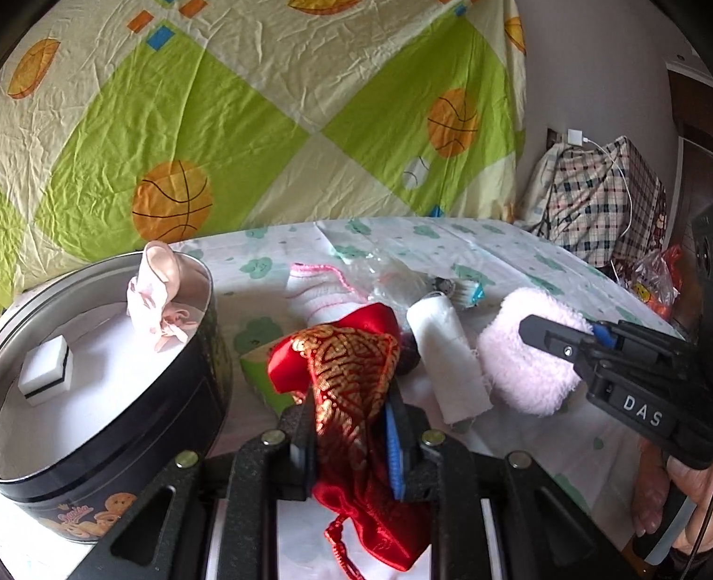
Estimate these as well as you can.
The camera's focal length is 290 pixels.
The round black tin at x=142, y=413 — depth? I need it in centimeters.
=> About 8.7 centimeters from the camera.
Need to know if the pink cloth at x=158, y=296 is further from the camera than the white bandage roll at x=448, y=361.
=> Yep.
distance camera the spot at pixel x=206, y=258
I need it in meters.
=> About 0.388 meters from the camera.
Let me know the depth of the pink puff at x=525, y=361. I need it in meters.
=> Its depth is about 0.147 meters.
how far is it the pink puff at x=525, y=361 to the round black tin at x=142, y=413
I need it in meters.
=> Looks like 0.202 meters.
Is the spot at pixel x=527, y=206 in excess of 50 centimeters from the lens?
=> Yep.
